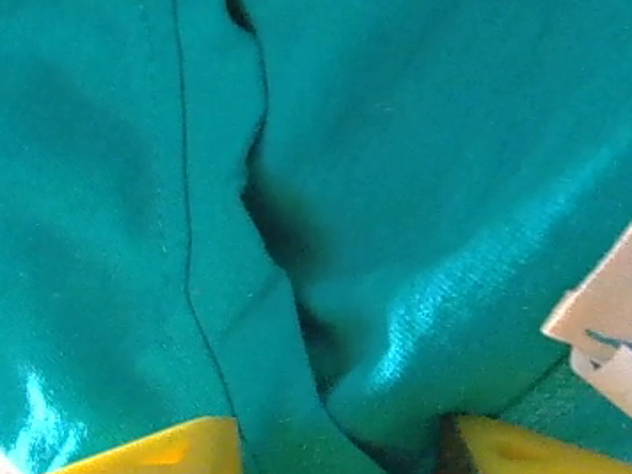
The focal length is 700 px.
### What's the as-the-crow-flies distance from point (73, 94) to point (45, 444)?
(1) 5.2 centimeters (2) 27.2 centimeters (3) 9.0 centimeters (4) 15.7 centimeters
1

### Compute the depth of point (126, 174) in camera coordinates.
(1) 9.7 centimeters (2) 21.1 centimeters (3) 45.7 centimeters
1

### Let me know the depth of point (6, 370).
(1) 10.5 centimeters (2) 18.0 centimeters
1

### Compute the norm of the vector from point (6, 370) to point (75, 103).
(1) 13.2 centimeters (2) 2.3 centimeters (3) 7.4 centimeters (4) 4.1 centimeters
4

### What distance is point (73, 94) from the camera at?
(1) 4.1 centimeters (2) 9.8 centimeters (3) 6.3 centimeters
2

### How far is point (126, 174) located from point (39, 380)?
(1) 3.3 centimeters (2) 5.4 centimeters (3) 2.0 centimeters (4) 8.8 centimeters
1

### Range to point (31, 391)?
(1) 10.4 centimeters (2) 4.9 centimeters
1

### Tell me how far into the scene point (45, 444) sits, measured from the camera.
(1) 5.3 centimeters (2) 10.6 centimeters
2

